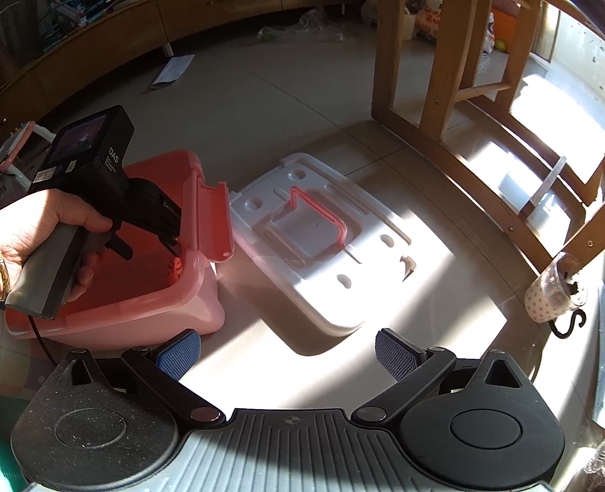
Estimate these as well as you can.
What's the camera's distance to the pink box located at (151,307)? approx. 7.9 in
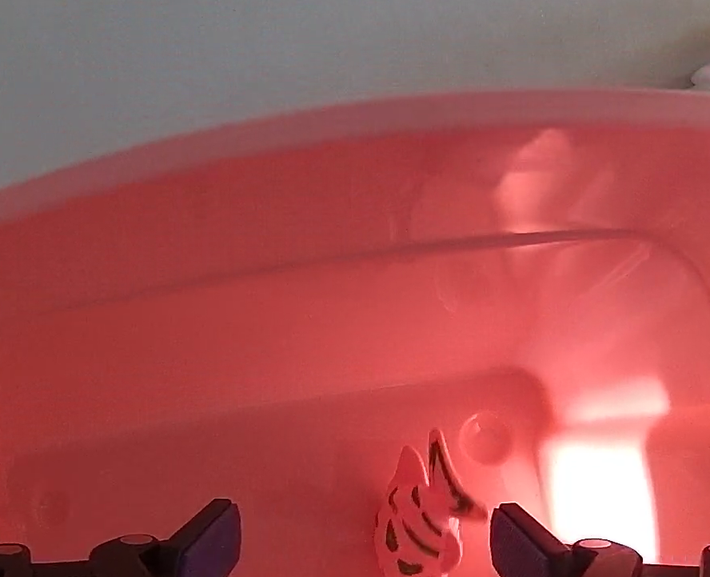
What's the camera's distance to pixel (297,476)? approx. 7.8 in
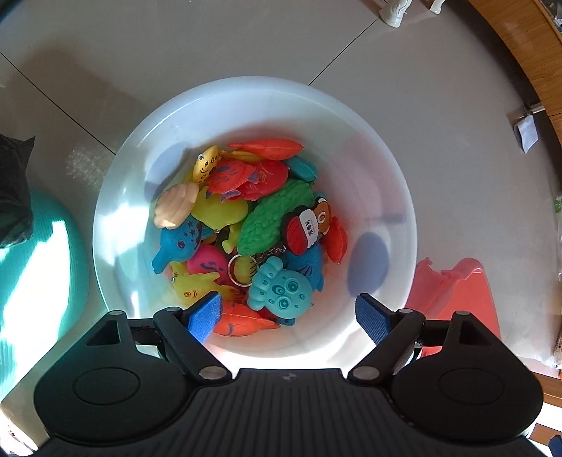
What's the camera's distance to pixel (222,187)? approx. 6.4 in
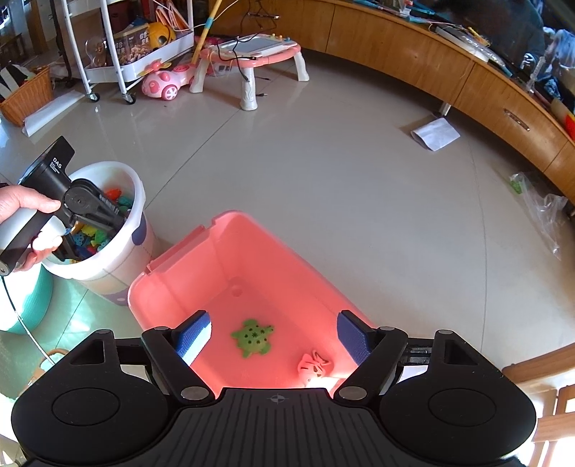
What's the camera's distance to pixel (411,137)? approx. 28.9 in
